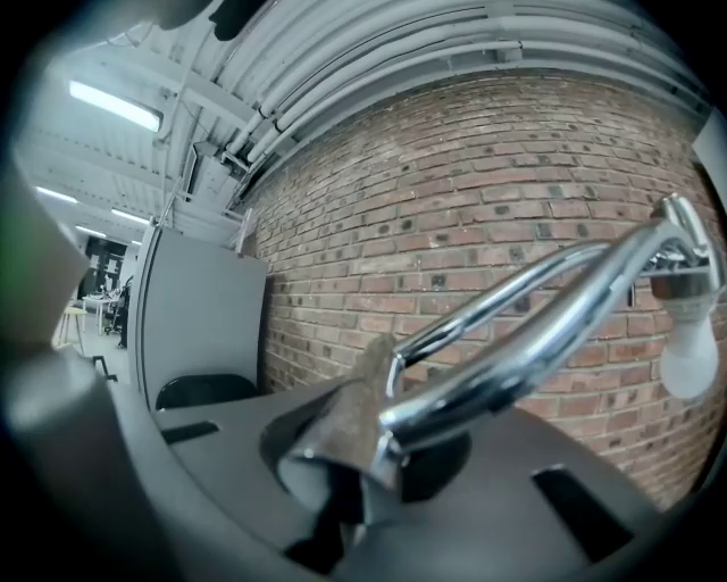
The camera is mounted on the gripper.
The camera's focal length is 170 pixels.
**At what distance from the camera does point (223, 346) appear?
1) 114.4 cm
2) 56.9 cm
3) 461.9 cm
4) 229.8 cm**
2

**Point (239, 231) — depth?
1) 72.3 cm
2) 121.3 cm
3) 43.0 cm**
2

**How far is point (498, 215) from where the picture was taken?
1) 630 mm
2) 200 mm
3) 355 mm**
3

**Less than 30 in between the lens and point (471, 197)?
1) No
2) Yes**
2

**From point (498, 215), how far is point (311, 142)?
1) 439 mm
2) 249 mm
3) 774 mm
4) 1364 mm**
4

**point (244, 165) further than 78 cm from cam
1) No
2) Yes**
2

